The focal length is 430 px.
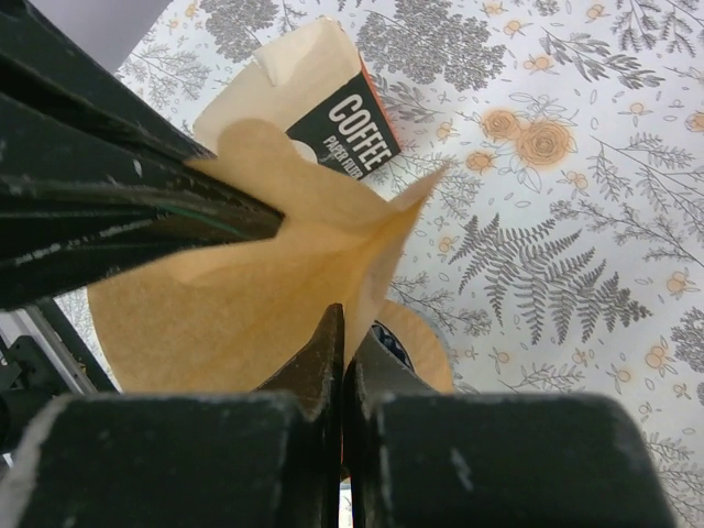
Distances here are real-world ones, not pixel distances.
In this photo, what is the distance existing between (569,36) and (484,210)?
0.176 meters

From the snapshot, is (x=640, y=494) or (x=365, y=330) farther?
(x=365, y=330)

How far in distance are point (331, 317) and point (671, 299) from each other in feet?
1.049

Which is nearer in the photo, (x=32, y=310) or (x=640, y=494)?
(x=640, y=494)

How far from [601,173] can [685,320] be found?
13.1 centimetres

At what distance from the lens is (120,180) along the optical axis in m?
0.084

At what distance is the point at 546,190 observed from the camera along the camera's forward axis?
368mm

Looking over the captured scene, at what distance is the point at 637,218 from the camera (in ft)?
1.126

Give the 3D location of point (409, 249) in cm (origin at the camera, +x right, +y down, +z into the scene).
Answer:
(5.5, -1.5, 39.5)

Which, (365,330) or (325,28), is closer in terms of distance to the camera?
(365,330)

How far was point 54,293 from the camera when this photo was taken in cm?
11.3

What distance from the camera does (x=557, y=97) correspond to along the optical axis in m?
0.378

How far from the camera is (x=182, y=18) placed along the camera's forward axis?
52.9 cm

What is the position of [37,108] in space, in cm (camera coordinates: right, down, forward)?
(-5.7, -2.9, 7.7)

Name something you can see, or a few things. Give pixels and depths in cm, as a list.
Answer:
- dripper (425, 343): 27.3 cm

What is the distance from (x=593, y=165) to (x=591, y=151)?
0.013 metres

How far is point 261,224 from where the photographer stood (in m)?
0.127

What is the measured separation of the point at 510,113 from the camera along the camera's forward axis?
38.8cm
